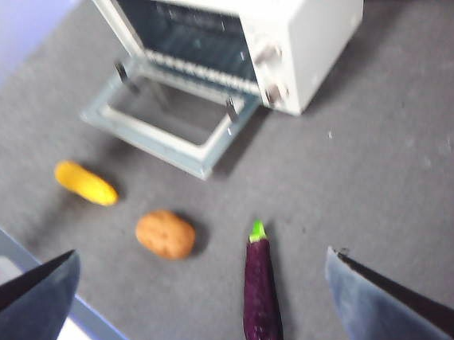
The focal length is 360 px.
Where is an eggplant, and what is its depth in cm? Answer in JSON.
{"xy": [261, 295], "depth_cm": 44.0}
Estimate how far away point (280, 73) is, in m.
0.473
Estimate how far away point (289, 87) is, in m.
0.491
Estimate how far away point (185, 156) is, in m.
0.548
